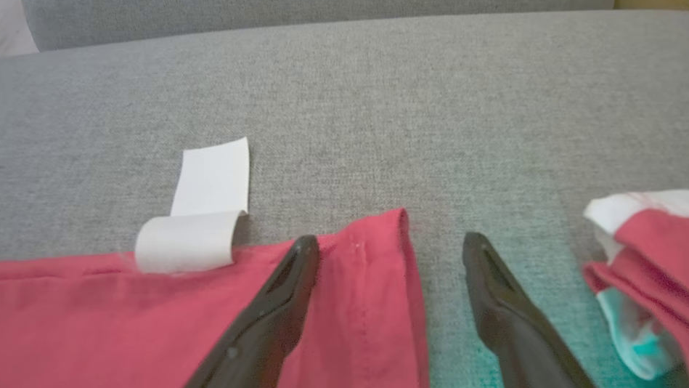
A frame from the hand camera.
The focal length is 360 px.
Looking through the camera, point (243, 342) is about 7 centimetres away.
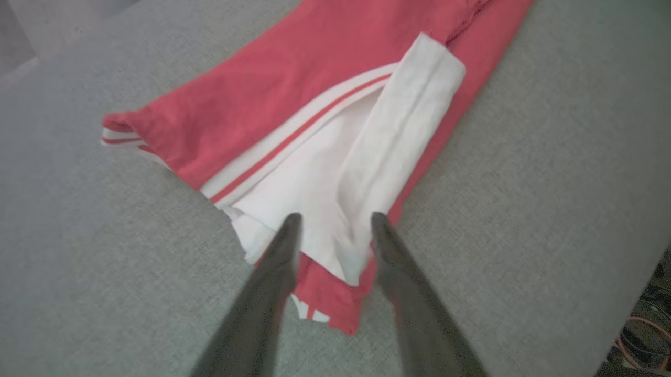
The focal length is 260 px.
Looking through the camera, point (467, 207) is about 15 centimetres away.
